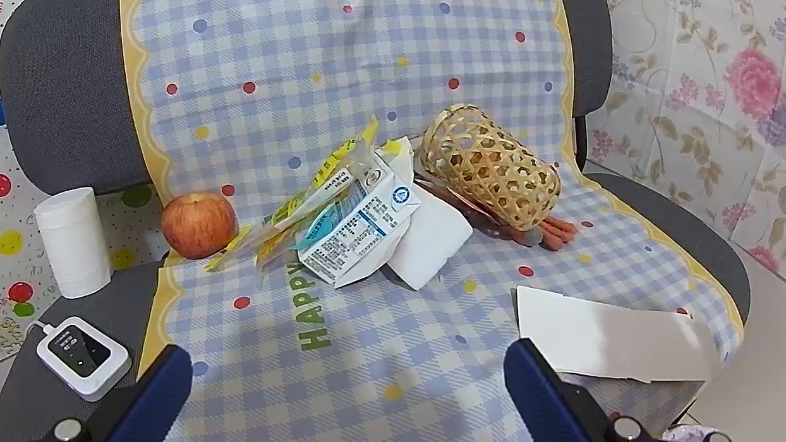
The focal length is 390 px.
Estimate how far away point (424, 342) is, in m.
0.27
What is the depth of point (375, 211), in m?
0.31
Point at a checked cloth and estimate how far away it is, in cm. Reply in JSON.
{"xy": [349, 422], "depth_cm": 23.3}
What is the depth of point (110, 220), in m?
0.54
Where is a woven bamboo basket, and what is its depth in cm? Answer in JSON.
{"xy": [491, 172], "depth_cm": 34.8}
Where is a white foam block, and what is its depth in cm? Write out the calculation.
Position in the image: (428, 245)
Opposite edges: (393, 271), (447, 204)
Size in pixels = √((447 − 393)² + (271 − 204)²) = 86 px
True size ≈ 7.2 cm
Depth = focal length × true size / size in pixels = 390 × 7.2 / 86 = 32.7 cm
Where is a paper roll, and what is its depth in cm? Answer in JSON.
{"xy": [72, 242], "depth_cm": 33.2}
